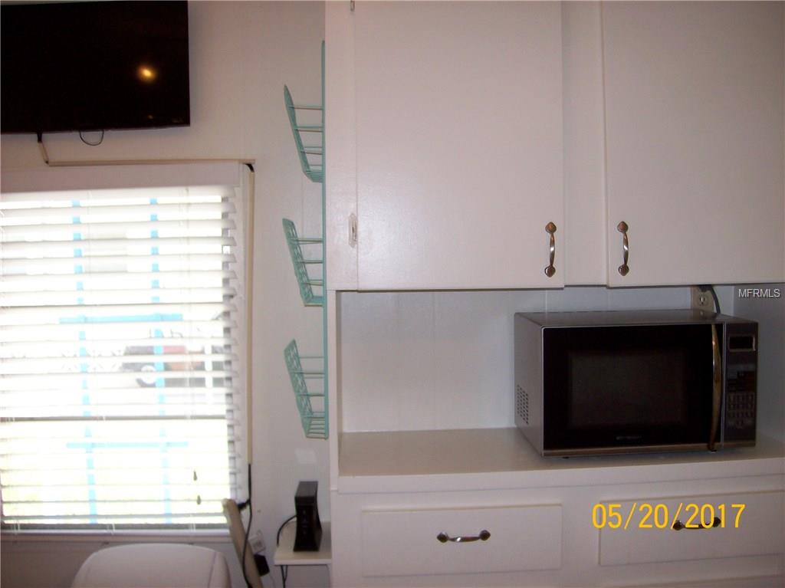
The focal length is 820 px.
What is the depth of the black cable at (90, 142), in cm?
200.0
